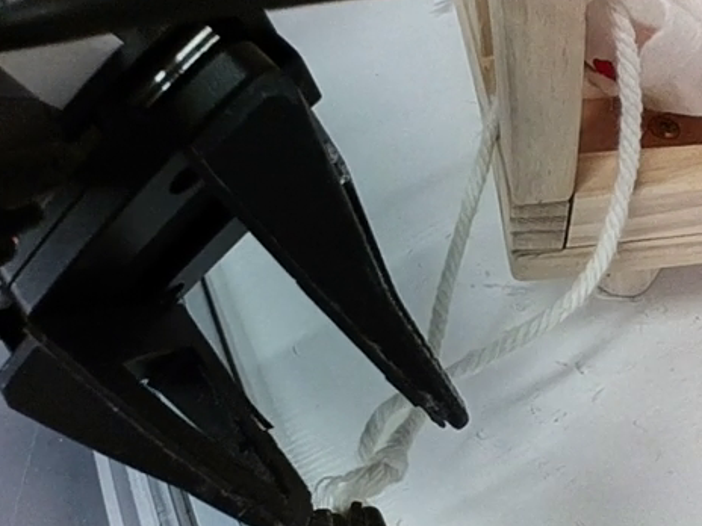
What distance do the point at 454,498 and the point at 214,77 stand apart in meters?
0.19

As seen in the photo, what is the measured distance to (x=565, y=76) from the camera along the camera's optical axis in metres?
0.10

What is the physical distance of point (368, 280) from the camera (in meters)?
0.10

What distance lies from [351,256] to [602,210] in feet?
0.27

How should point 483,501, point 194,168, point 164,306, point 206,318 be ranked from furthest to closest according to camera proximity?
point 206,318
point 483,501
point 164,306
point 194,168

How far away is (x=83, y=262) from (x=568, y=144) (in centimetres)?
11.0

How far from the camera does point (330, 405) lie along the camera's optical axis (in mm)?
245

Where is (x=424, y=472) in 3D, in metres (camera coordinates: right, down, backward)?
(0.033, 0.093, -0.217)

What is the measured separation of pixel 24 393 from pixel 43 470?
8.40 inches

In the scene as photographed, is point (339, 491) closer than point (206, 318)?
Yes

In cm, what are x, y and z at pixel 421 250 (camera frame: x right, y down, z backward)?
(3.8, -0.7, -28.3)

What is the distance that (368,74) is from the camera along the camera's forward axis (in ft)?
1.27

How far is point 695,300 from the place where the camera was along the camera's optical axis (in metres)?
0.23

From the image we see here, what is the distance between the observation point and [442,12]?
0.42 meters

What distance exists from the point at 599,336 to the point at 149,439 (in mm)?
209

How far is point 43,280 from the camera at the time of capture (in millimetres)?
91

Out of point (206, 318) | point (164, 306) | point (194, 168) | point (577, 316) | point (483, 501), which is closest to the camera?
point (194, 168)

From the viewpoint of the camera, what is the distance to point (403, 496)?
0.21m

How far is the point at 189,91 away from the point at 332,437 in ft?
0.62

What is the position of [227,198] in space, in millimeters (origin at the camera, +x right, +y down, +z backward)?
(-22, -11, -90)

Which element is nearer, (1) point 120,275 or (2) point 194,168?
(2) point 194,168

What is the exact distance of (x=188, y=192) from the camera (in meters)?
0.10

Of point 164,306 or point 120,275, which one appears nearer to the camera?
point 120,275
